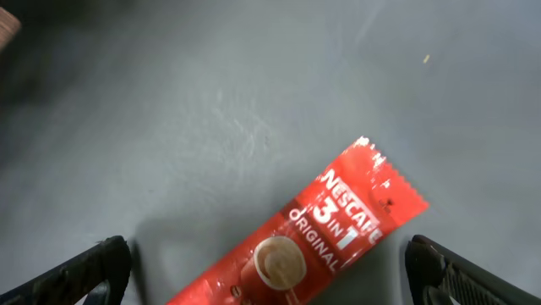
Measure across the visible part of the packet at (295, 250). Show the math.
Actual size ≈ 2.9 cm
Endpoints: (269, 220), (325, 286)
Size in the image = sqrt((325 - 269)^2 + (286 - 220)^2) = 87 px
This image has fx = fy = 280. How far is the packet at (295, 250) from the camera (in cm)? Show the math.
Distance = focal length * actual size / size in the image = 280 * 2.9 / 87 = 9.3 cm
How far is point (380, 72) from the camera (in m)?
0.110
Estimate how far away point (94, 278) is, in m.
0.076
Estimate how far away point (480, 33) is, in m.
0.114
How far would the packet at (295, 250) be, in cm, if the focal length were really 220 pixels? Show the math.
Distance = focal length * actual size / size in the image = 220 * 2.9 / 87 = 7.3 cm
